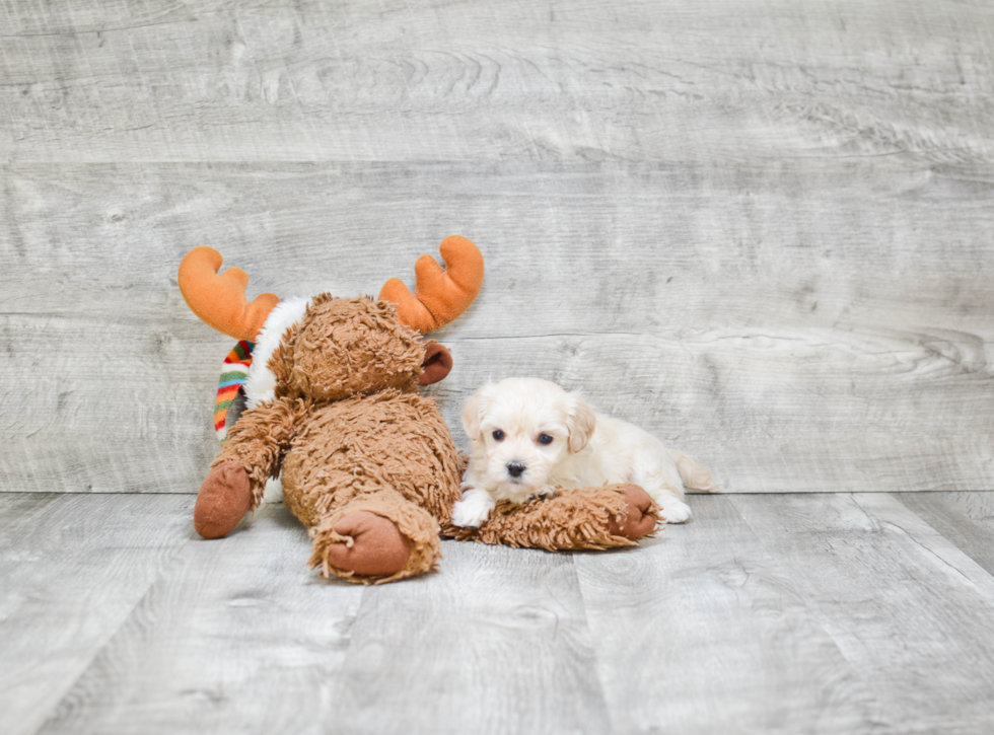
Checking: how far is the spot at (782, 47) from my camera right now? 1.023 metres
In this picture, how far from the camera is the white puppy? 0.903 metres
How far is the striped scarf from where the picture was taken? 0.975 metres
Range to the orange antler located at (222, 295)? 0.946 metres
